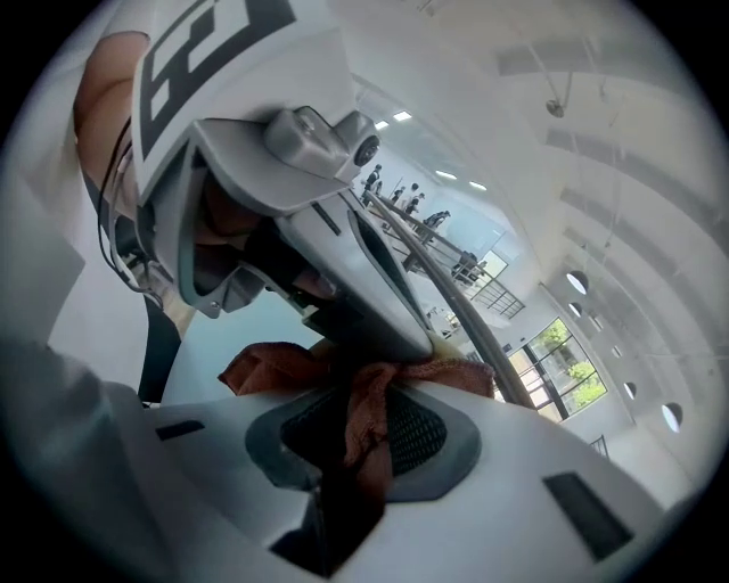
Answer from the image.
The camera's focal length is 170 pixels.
more distant: the spot at (472, 155) or the spot at (523, 261) - The spot at (523, 261)
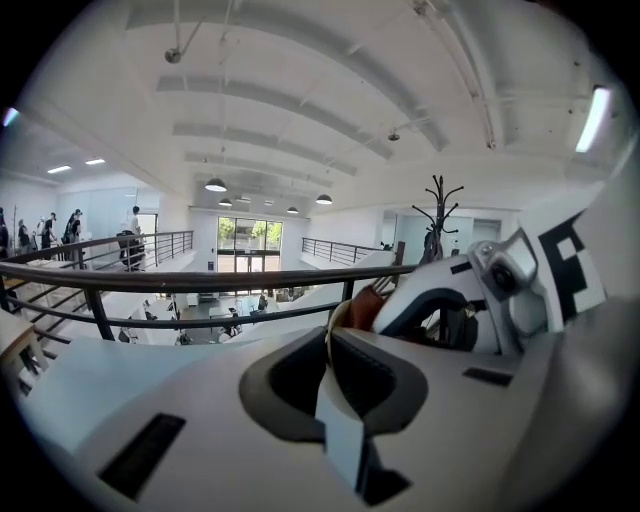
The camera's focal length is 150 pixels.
more distant: the spot at (255, 267) or the spot at (329, 272) - The spot at (255, 267)
